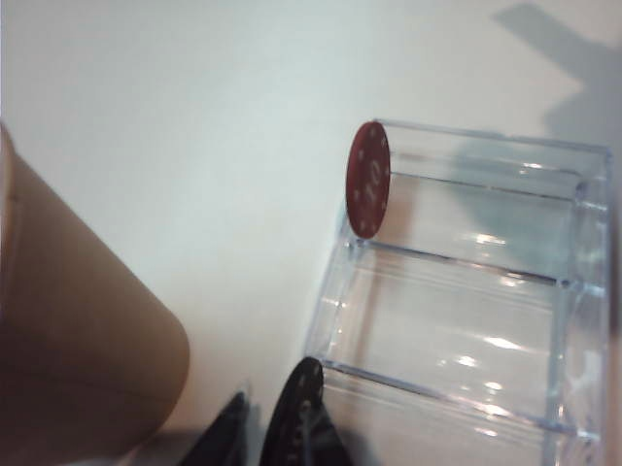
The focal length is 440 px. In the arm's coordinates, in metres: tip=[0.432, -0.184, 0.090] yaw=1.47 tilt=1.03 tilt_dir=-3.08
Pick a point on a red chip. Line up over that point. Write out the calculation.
Red chip: at (367, 179)
Going straight down, the gripper lands at: (284, 414)
Gap right in the image ≈ 0.019 m
Gap up in the image ≈ 0.070 m
Image right, in the arm's axes = (cos(yaw), sin(yaw)) = (cos(1.47), sin(1.47)) = (0.101, 0.995)
Image up, in the arm's axes = (-sin(yaw), cos(yaw)) = (-0.995, 0.101)
Move = gap right × image right + gap up × image up = 0.019 × (0.101, 0.995) + 0.070 × (-0.995, 0.101) = (-0.068, 0.026) m
Goal = tip + move = (0.432, -0.184) + (-0.068, 0.026) = (0.364, -0.158) m
Length of the move = √((-0.068)² + 0.026²) = 0.073 m
Lined up before moving (within 0.02 m)? 0.073 ≥ 0.02, so no
